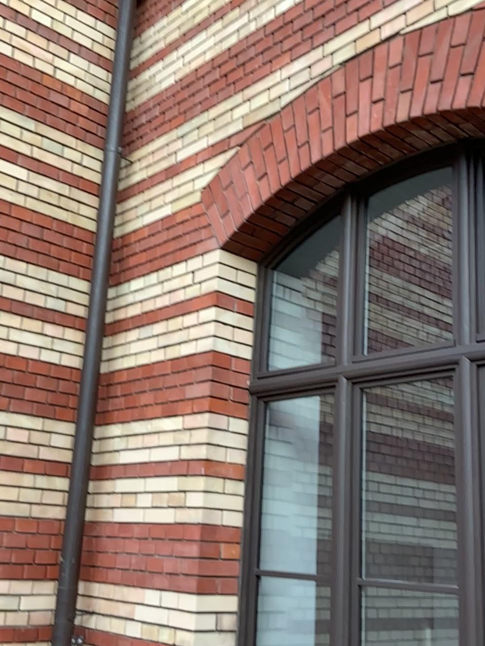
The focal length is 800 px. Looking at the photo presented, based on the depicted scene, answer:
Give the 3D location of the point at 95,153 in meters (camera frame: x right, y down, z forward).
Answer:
(-0.82, -0.94, 4.48)

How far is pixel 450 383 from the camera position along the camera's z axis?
2.93 m

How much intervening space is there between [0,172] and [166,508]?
1895 mm

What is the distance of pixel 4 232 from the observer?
160 inches

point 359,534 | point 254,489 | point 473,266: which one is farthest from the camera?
point 254,489

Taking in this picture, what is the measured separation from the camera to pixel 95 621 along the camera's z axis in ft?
12.1

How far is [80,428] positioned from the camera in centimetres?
399

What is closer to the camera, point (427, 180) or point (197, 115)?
point (427, 180)

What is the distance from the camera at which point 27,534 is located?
12.6 ft

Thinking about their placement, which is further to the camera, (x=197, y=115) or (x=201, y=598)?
(x=197, y=115)

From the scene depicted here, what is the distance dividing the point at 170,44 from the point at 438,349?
2.47 m

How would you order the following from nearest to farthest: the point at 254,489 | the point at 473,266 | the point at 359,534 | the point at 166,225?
the point at 473,266, the point at 359,534, the point at 254,489, the point at 166,225

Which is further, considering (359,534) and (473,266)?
(359,534)

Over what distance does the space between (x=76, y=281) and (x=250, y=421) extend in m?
1.26

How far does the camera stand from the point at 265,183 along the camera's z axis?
3575mm

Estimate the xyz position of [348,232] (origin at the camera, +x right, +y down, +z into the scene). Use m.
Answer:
(0.46, -0.39, 3.47)

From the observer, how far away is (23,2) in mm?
4318

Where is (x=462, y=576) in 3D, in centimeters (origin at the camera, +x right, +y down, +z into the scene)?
(74, 85, 270)

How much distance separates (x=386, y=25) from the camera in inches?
127

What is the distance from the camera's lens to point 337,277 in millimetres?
3431

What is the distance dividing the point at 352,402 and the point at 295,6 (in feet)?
6.01

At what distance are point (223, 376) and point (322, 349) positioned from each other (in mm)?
547

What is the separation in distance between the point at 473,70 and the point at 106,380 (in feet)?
7.39
